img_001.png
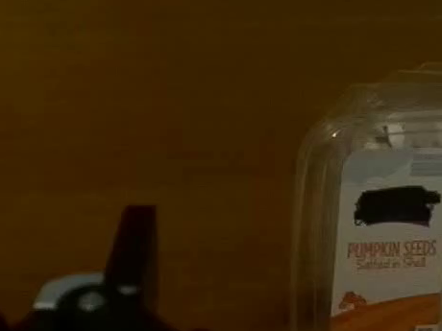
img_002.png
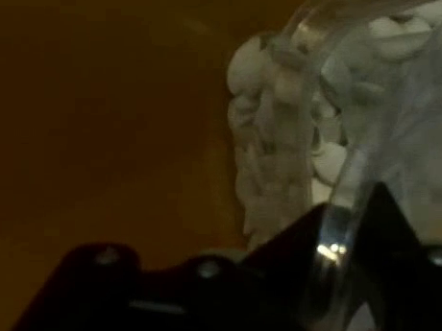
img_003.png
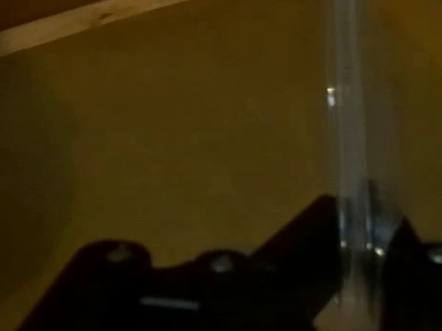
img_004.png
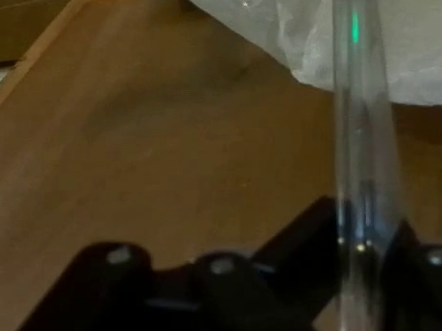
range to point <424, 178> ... 15 inches.
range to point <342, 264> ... 5 inches.
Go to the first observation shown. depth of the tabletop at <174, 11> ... 13 inches.
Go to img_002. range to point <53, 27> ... 8 inches.
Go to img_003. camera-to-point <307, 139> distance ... 14 inches.
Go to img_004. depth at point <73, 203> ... 19 inches.
